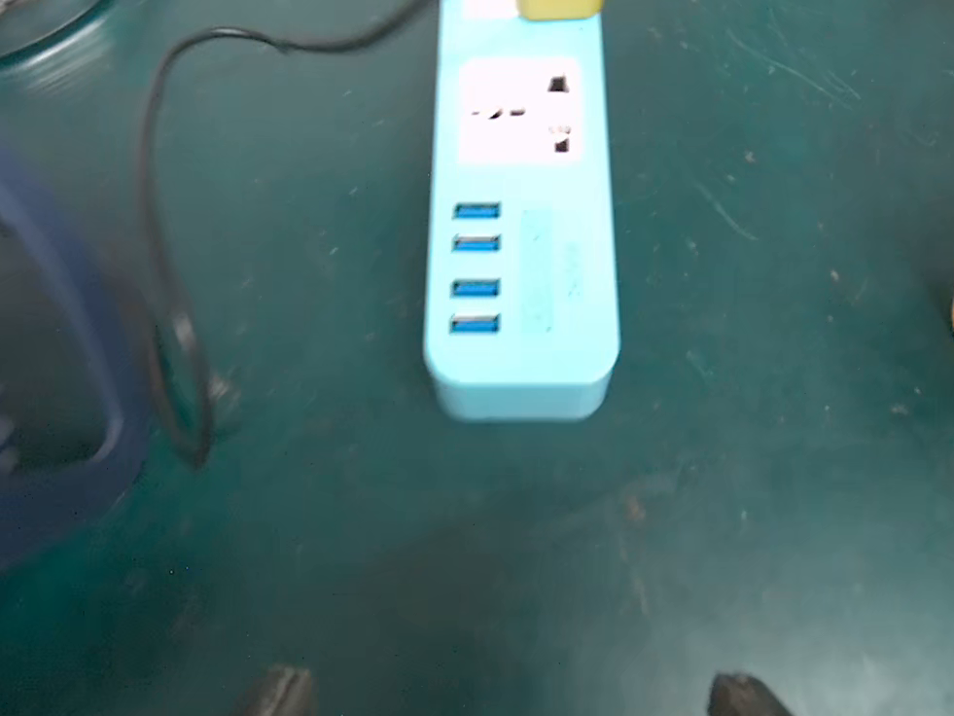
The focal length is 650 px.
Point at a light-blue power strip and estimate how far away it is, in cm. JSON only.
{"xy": [524, 274], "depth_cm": 16.6}
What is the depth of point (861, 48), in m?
0.225
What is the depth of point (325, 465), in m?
0.180
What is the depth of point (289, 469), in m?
0.179
